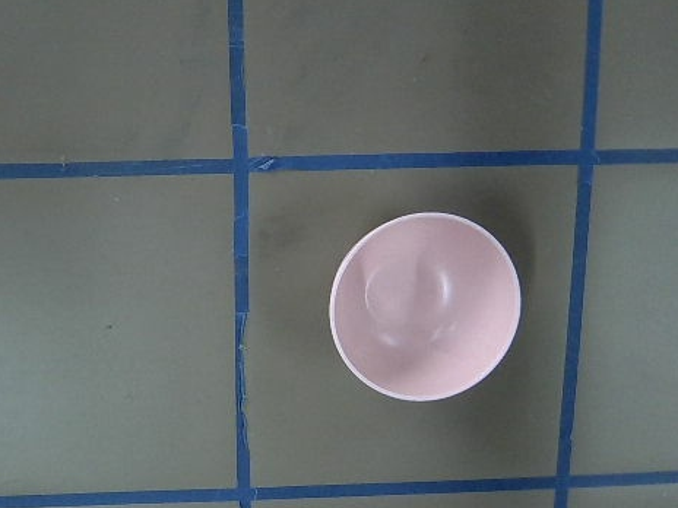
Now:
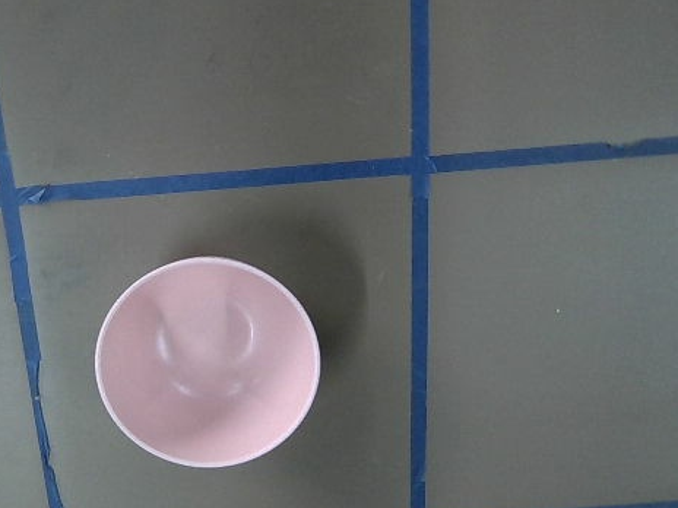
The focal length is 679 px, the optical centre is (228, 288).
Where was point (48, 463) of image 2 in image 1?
[242, 410]
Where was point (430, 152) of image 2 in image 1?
[595, 147]
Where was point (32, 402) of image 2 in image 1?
[236, 351]
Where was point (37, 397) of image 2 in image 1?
[240, 347]
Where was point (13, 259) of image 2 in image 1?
[237, 219]
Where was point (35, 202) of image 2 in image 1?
[264, 170]
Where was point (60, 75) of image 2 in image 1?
[299, 64]
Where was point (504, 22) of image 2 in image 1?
[660, 44]
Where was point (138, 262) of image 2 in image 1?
[343, 228]
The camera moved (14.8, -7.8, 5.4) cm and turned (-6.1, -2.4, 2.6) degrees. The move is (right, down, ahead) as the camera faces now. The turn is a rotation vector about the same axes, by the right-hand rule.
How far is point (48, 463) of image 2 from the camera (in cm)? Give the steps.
In image 1: (242, 410)
Lens distortion: small
Without the rotation = (242, 410) rotated by (6.1, 2.4, -2.6) degrees = (274, 335)
Shift in x = 274 - 48 = 226 px
Pixels from centre = 274 - 228 = 46 px
Depth = (focal length * move right - pixels from centre * move ahead) / shift = (679 * 14.8 - 46 * 5.4) / 226 = (10049.2 - 248.4) / 226 = 9800.8 / 226 = 43.4 cm
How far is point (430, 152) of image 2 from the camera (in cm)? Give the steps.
In image 1: (595, 147)
Lens distortion: small
Without the rotation = (595, 147) rotated by (6.1, 2.4, -2.6) degrees = (636, 47)
Shift in x = 636 - 430 = 206 px
Pixels from centre = 636 - 228 = 408 px
Depth = (focal length * move right - pixels from centre * move ahead) / shift = (679 * 14.8 - 408 * 5.4) / 206 = (10049.2 - 2203.2) / 206 = 7846 / 206 = 38.1 cm
